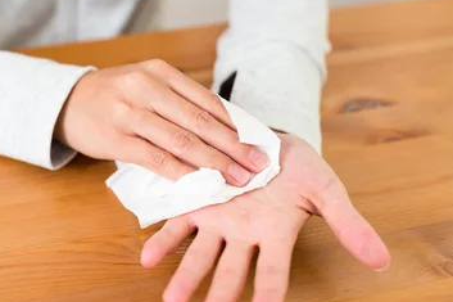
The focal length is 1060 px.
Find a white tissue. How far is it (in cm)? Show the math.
Pixel: (193, 184)
Edge pixels: (125, 206), (280, 143)
Size in the image = √((280 − 125)² + (206 − 143)²) = 167 px
Physical size ≈ 14.0 cm
Depth = focal length × physical size / size in the image = 1060 × 14.0 / 167 = 88.9 cm
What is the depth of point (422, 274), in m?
0.83
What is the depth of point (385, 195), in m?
0.91
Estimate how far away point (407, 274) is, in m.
0.83
